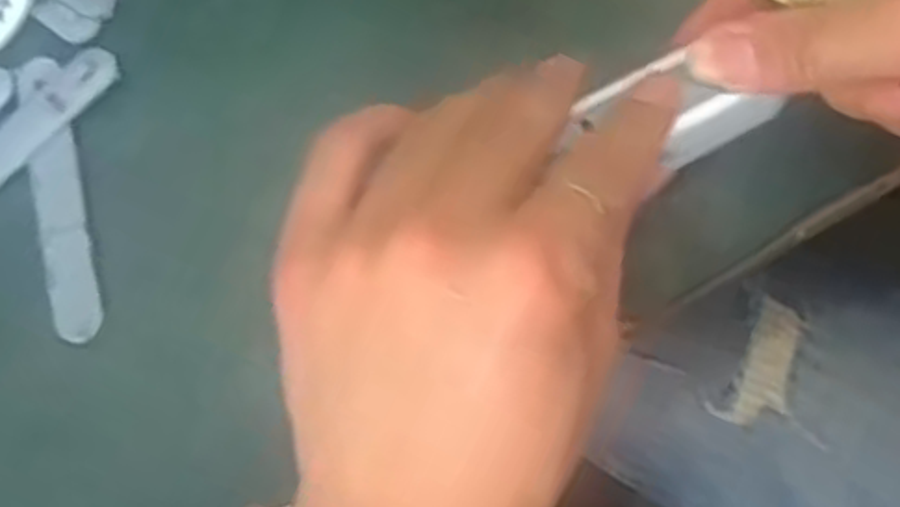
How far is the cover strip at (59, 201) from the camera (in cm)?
36.1
